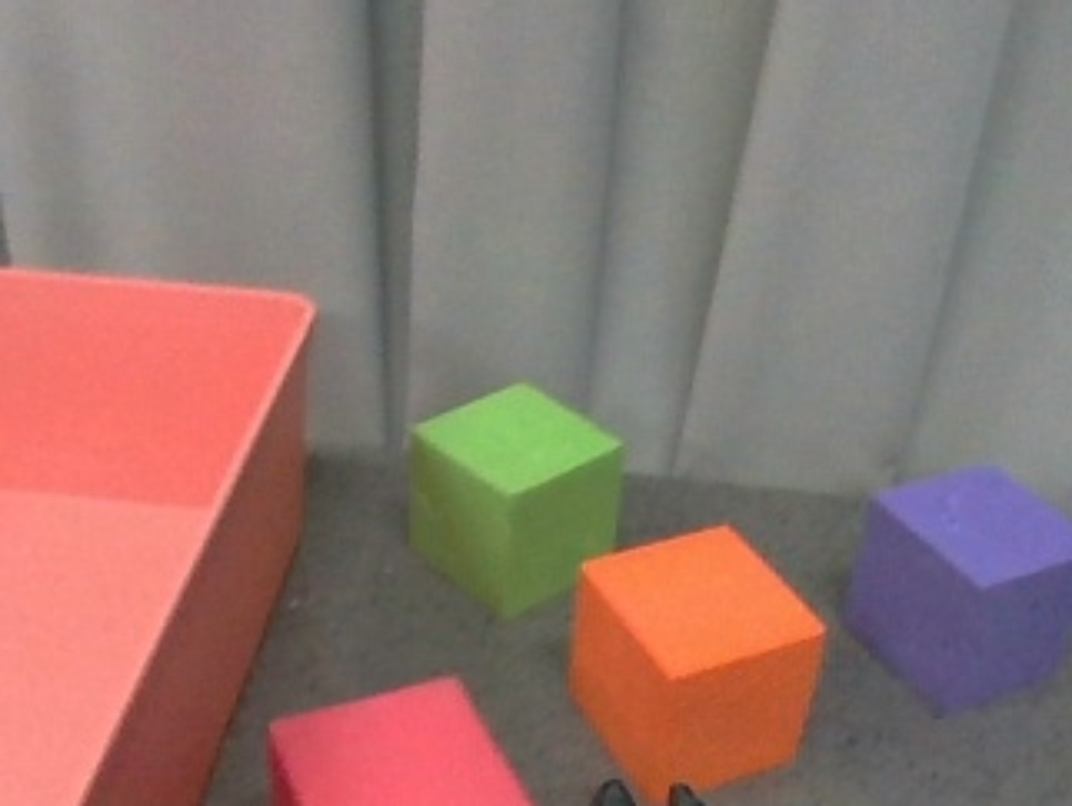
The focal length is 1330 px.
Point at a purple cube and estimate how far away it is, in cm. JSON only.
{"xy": [967, 591], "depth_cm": 46.0}
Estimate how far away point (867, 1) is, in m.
0.457
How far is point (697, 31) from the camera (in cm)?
50.1
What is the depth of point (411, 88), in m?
0.534
